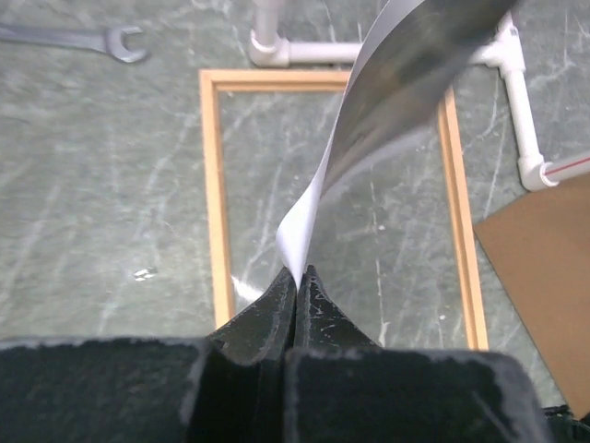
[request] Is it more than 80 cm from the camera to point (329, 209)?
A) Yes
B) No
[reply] B)
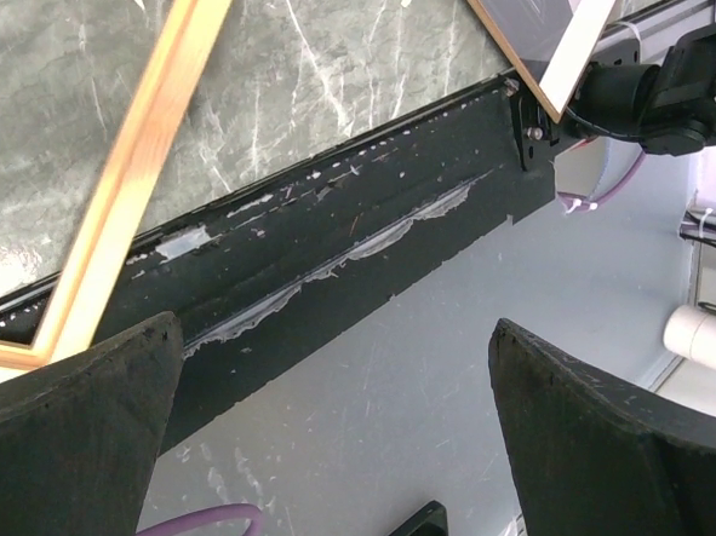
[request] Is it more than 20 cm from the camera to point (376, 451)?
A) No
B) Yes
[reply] B)
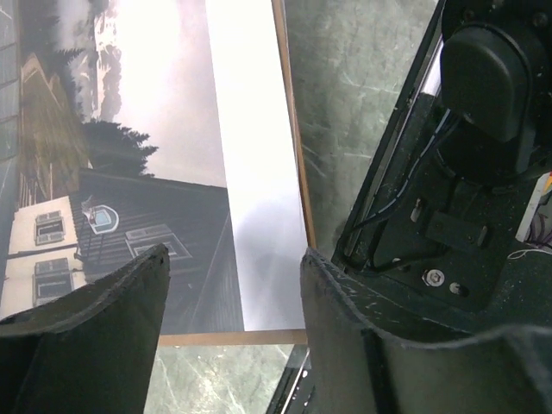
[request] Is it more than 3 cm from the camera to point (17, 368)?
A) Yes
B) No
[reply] A)
